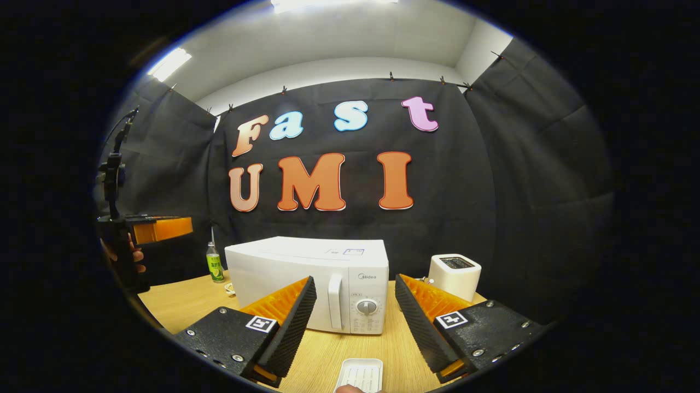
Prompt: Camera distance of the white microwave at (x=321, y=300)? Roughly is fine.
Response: 30 cm.

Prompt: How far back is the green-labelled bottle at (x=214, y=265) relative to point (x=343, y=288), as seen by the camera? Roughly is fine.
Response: 20 cm.

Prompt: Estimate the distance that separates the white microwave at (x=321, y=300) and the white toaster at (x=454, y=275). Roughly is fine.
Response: 33 cm.

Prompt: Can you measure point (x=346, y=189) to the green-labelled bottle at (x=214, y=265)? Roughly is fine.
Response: 70 cm.

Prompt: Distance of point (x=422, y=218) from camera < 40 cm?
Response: No.

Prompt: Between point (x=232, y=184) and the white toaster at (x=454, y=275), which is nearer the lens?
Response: The white toaster at (x=454, y=275).

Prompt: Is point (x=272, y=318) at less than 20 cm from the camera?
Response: Yes.

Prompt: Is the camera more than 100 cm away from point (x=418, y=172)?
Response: No.

